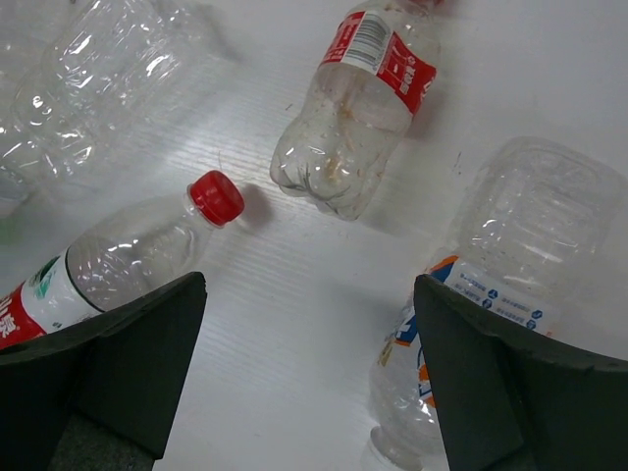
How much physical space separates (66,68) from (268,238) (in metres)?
0.209

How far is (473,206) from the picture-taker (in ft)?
0.639

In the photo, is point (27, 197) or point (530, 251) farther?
point (27, 197)

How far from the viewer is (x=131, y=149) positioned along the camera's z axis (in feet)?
0.926

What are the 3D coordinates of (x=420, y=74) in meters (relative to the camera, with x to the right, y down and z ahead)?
(0.052, -0.085, 0.205)

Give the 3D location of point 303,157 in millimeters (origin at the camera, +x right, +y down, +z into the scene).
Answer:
(-10, -38, 193)

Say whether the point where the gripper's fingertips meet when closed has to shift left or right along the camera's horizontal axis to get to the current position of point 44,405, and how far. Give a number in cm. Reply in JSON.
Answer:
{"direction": "left", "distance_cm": 4.2}

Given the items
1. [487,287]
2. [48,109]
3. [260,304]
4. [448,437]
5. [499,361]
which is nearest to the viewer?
[499,361]

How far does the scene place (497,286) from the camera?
0.574 feet

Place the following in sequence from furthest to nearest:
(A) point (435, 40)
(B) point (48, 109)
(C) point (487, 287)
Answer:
(B) point (48, 109) → (A) point (435, 40) → (C) point (487, 287)

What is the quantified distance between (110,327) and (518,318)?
16.2 centimetres

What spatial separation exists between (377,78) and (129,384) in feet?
0.550

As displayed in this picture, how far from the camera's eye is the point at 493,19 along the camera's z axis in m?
0.235

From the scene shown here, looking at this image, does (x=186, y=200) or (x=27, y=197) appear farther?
(x=27, y=197)

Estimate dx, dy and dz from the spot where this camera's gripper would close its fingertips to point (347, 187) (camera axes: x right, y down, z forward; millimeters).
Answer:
(19, -42, 47)

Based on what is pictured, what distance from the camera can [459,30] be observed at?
23.9cm

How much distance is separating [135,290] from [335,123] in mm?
160

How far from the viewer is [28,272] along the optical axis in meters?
0.301

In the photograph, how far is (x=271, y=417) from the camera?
0.264m

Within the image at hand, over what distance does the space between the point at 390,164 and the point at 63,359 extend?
0.210m

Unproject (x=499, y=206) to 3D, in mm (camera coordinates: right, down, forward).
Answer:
(85, -13, 184)

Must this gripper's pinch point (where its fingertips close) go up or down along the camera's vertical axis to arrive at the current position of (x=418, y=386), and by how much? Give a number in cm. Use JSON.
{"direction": "down", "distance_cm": 5.5}

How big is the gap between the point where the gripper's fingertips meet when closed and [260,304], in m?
0.125

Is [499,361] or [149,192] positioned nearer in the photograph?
[499,361]

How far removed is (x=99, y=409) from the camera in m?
0.081

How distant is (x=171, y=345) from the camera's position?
11.8cm

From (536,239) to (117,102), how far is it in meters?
0.292
